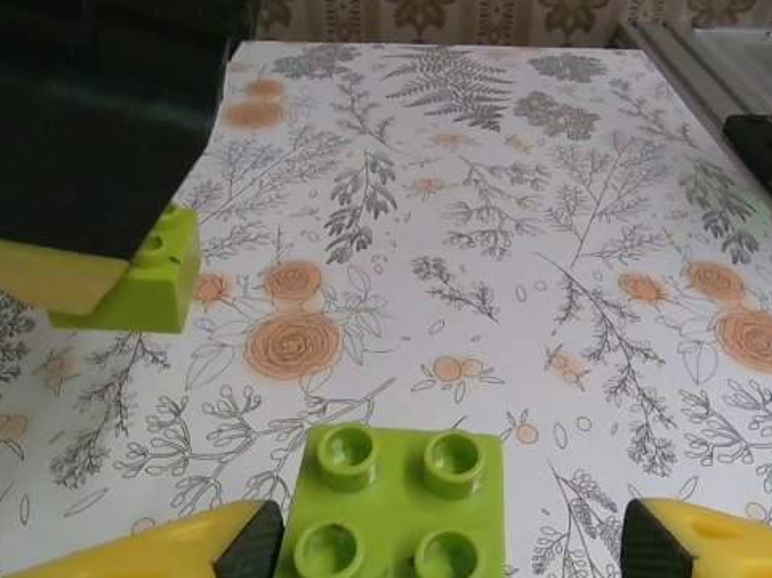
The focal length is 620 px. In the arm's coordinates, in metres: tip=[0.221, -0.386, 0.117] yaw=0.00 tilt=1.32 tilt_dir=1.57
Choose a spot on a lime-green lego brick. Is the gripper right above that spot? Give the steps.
Lime-green lego brick: at (397, 556)
Where the gripper would land: (453, 528)
Error right in the picture ~ -0.008 m
Error up in the picture ~ -0.007 m
Picture right, in the arm's axes = (cos(yaw), sin(yaw)) = (cos(0.00), sin(0.00)) = (1.000, 0.000)
Picture up, in the arm's axes = (-sin(yaw), cos(yaw)) = (0.000, 1.000)
Move = error right * picture right + error up * picture up = -0.008 * (1.000, 0.000) + (-0.007) * (0.000, 1.000) = (-0.008, -0.007) m
Goal = tip + move = (0.221, -0.386) + (-0.008, -0.007) = (0.213, -0.393) m
Distance to move = sqrt((-0.008)**2 + (-0.007)**2) = 0.011 m
Lined up (within 0.02 m)? 0.011 < 0.02, so yes
